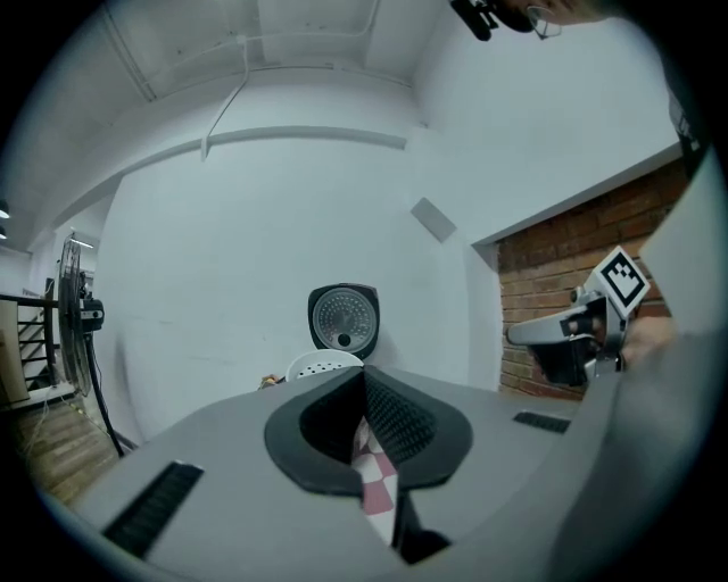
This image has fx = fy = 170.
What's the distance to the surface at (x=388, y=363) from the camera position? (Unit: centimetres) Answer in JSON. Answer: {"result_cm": 72.6}
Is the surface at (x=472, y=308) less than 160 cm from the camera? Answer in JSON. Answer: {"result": true}
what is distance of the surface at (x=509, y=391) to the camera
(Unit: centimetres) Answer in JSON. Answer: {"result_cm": 56.0}
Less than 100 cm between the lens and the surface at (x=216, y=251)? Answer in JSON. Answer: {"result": true}
